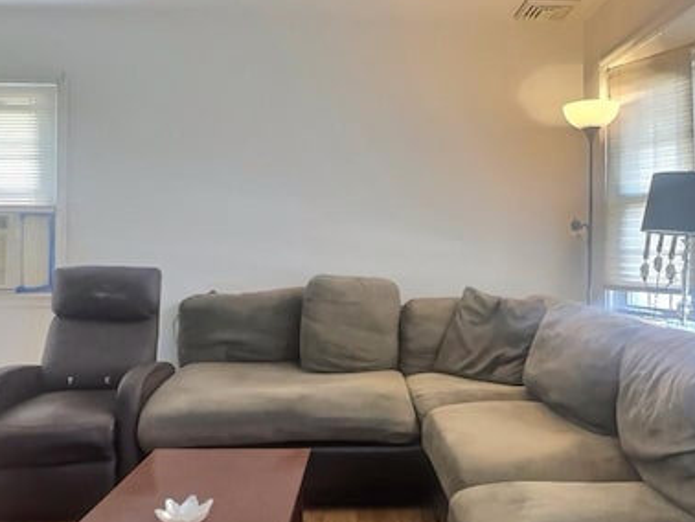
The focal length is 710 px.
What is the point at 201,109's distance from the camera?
13.9 ft

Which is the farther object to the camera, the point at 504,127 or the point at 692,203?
the point at 504,127

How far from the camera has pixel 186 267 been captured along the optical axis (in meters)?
4.20

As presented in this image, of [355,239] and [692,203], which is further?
[355,239]

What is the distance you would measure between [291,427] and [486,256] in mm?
1813

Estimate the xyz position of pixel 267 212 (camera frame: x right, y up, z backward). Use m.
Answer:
(-0.46, 0.27, -4.20)

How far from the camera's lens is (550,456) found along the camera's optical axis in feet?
6.81

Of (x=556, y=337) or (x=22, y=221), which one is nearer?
(x=556, y=337)

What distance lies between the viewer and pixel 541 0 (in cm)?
388

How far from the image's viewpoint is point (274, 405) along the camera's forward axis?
2924 mm

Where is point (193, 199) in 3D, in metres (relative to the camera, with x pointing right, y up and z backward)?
(-0.88, 0.35, -4.22)

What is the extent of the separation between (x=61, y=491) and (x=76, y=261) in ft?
5.72

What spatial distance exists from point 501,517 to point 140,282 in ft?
8.09

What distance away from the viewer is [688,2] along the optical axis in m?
2.96

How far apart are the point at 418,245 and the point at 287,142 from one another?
0.96 metres

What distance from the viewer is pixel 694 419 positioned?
5.39 feet

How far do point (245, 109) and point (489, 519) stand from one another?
3129 mm

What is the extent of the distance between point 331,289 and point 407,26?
1641 millimetres

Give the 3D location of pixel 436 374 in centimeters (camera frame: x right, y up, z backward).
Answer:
(45, -57, -352)

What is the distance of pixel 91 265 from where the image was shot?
3.96 metres

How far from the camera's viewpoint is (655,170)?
11.4 feet
